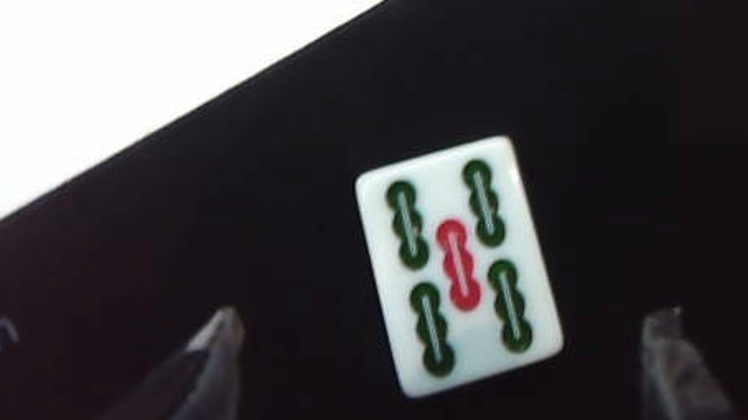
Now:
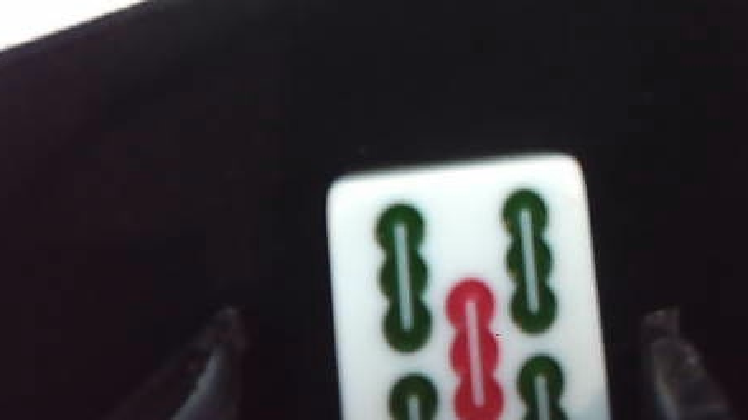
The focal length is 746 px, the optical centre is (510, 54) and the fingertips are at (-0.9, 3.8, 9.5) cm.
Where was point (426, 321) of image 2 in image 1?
[425, 249]
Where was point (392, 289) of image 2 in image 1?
[401, 232]
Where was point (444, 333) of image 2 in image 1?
[437, 254]
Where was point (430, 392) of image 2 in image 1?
[434, 291]
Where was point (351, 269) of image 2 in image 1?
[375, 224]
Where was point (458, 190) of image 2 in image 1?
[433, 167]
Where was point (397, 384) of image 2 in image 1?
[413, 289]
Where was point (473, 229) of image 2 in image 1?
[446, 189]
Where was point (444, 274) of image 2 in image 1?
[432, 218]
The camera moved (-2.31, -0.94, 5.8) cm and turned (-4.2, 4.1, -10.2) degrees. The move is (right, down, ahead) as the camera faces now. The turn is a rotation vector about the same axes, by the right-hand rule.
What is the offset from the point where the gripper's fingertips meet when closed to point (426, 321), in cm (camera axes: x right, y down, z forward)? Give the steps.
In image 1: (425, 249)
Lens distortion: small
Corrected for the turn = (425, 249) rotated by (4.2, -4.1, 10.2) degrees = (344, 171)
Disparity in y = 171 - 321 = -150 px
Pixels from centre = 171 - 54 = 117 px
Depth = (focal length * move down - pixels from centre * move ahead) / disparity = (746 * (-0.94) - 117 * 5.8) / (-150) = (-701.24 - 678.6) / (-150) = -1379.84 / (-150) = 9.2 cm
Right of the camera = (x - centre x) * depth / focal length = (426 - 510) * 9.2 / 746 = -1.0 cm
Down from the camera = (y - centre y) * depth / focal length = (321 - 54) * 9.2 / 746 = 3.3 cm
From the fingertips = (right, down, depth) - fingertips = (-1.0, 3.3, 9.2) - (-0.9, 3.8, 9.5) = (-0.1, -0.5, -0.3) cm
Between the fingers? yes
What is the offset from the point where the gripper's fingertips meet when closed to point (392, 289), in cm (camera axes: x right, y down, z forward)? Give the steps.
In image 1: (401, 232)
Lens distortion: small
Corrected for the turn = (401, 232) rotated by (4.2, -4.1, 10.2) degrees = (323, 151)
Disparity in y = 151 - 289 = -138 px
Pixels from centre = 151 - 54 = 97 px
Depth = (focal length * move down - pixels from centre * move ahead) / disparity = (746 * (-0.94) - 97 * 5.8) / (-138) = (-701.24 - 562.6) / (-138) = -1263.84 / (-138) = 9.2 cm
Right of the camera = (x - centre x) * depth / focal length = (392 - 510) * 9.2 / 746 = -1.5 cm
Down from the camera = (y - centre y) * depth / focal length = (289 - 54) * 9.2 / 746 = 2.9 cm
From the fingertips = (right, down, depth) - fingertips = (-1.5, 2.9, 9.2) - (-0.9, 3.8, 9.5) = (-0.6, -0.9, -0.3) cm
Between the fingers? yes
